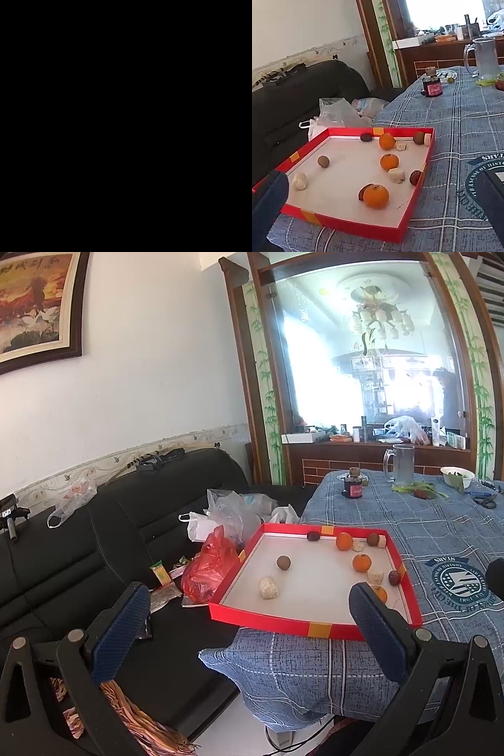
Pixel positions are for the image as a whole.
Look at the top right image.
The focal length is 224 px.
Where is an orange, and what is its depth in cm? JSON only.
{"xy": [376, 196], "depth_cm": 28.0}
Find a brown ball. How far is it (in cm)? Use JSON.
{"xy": [323, 161], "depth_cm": 40.1}
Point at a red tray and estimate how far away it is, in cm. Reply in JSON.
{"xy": [402, 227], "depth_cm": 23.1}
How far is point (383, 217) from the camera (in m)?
0.271
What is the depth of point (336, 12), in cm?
171.5
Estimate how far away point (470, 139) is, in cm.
41.2
